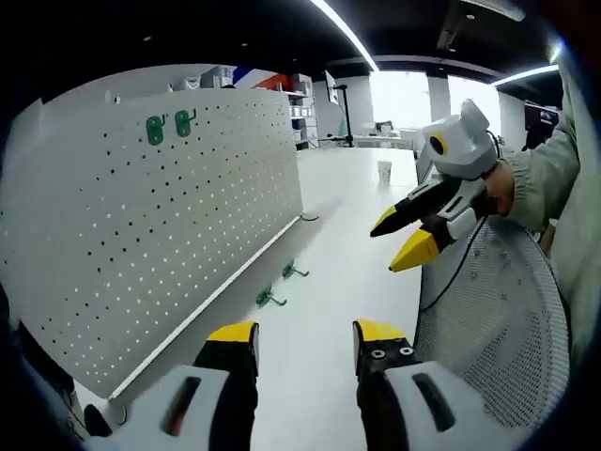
the spot at 413,135 z distance from camera:
388 centimetres.
camera proximity the white pegboard mounting plate located at 141,225 vs the white table located at 319,319:
The white pegboard mounting plate.
est. distance the white table located at 319,319 to the white pegboard mounting plate located at 141,225:
30 centimetres.
the small cup located at 385,171 depth estimate:
81 centimetres.
3D dist the small cup located at 385,171 to the spot at 288,367:
83 centimetres.
camera-nearest of the spot at 308,144 and the spot at 368,178:
The spot at 368,178.
